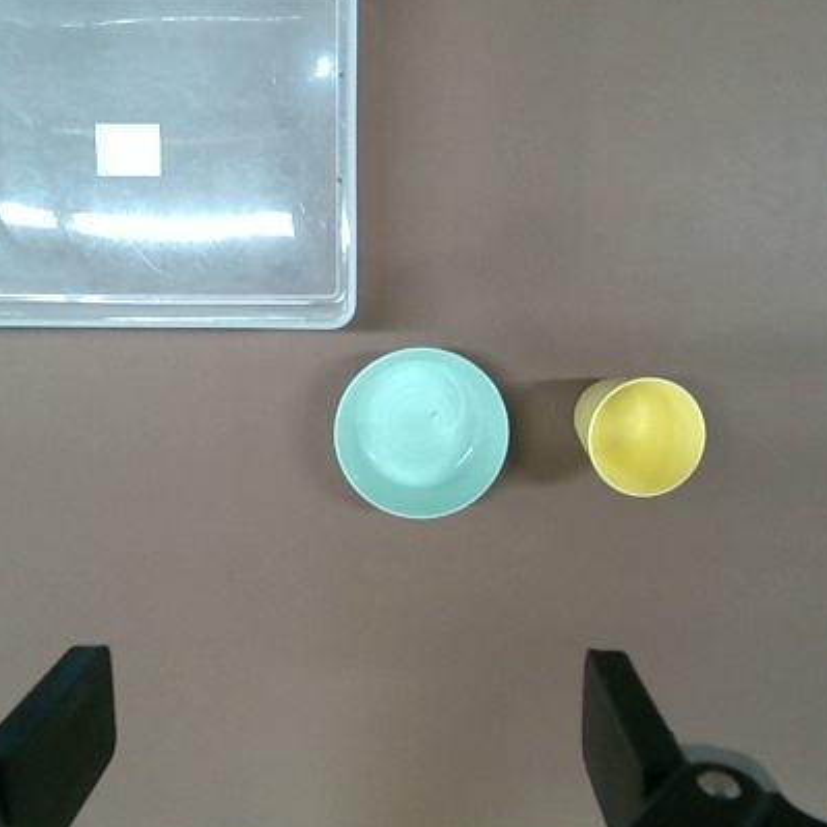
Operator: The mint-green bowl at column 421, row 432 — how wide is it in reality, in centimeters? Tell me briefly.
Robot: Close to 12.1 centimeters.
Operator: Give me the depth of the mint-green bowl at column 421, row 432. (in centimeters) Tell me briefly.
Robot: 59.1 centimeters from the camera.
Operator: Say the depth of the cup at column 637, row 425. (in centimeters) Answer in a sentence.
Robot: The cup at column 637, row 425 sits about 57.4 centimeters away.
